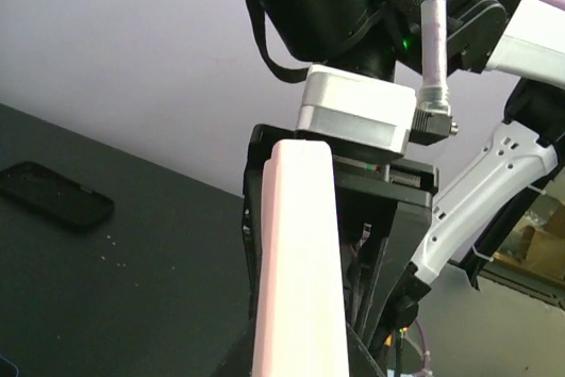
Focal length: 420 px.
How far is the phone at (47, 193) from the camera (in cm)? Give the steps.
Actual size ≈ 15.5 cm
Edge pixels: (2, 171), (103, 220)
Size in the image = √((103 - 2)² + (220 - 171)²) = 112 px
Distance = focal length × actual size / size in the image = 420 × 15.5 / 112 = 58.1 cm
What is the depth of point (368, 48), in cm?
25.9
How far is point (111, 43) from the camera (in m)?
0.72
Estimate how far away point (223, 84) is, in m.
0.73
